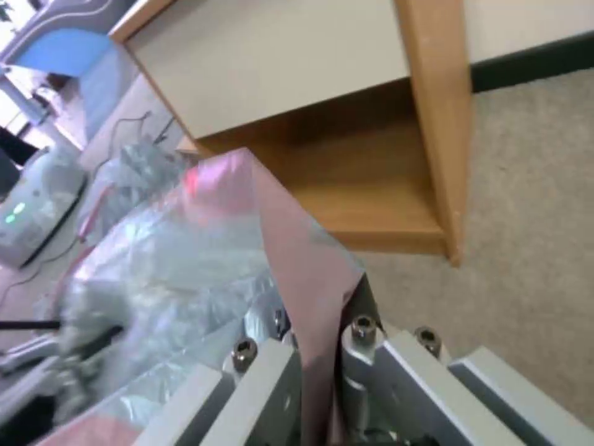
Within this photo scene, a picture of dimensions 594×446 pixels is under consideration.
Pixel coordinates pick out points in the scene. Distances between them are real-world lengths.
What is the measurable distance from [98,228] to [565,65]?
4.206ft

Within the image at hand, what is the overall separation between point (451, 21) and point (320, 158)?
31.3cm

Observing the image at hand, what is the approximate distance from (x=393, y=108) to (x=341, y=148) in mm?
124

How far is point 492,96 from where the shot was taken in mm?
619

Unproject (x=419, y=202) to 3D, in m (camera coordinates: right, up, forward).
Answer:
(0.200, 0.028, 0.499)

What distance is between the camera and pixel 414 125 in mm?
585

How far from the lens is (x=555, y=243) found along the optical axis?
0.442m

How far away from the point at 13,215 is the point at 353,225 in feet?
5.608

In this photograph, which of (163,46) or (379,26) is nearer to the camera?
(379,26)

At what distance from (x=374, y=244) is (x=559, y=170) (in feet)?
1.018

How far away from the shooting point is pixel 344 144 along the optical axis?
65.9cm

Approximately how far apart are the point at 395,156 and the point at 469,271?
200 mm

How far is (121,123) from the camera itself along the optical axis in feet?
6.657

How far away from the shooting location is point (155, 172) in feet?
3.134

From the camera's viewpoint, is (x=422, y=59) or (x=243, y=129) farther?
(x=243, y=129)

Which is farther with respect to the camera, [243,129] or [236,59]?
[243,129]

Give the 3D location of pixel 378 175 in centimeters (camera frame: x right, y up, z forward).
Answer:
(15.1, 6.9, 57.0)

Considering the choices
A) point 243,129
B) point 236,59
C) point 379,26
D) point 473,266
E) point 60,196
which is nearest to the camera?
point 379,26

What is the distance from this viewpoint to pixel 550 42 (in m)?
0.563

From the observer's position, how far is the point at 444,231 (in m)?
0.452

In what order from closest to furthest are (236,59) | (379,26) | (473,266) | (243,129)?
(379,26) < (236,59) < (473,266) < (243,129)

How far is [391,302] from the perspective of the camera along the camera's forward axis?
51.8cm

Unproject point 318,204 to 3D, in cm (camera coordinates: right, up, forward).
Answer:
(4.1, 3.1, 61.6)
